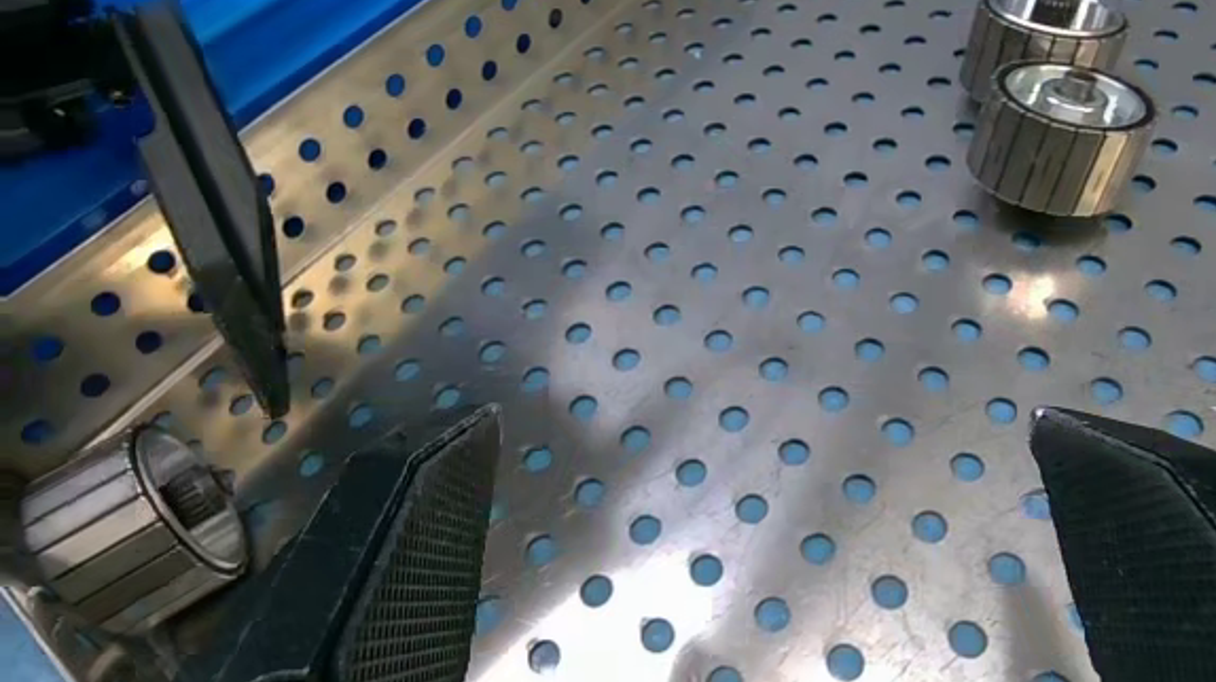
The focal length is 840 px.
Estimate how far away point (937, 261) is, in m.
0.195
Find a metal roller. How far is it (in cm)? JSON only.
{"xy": [1062, 136], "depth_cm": 17.1}
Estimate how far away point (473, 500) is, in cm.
9.4
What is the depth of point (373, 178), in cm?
22.8
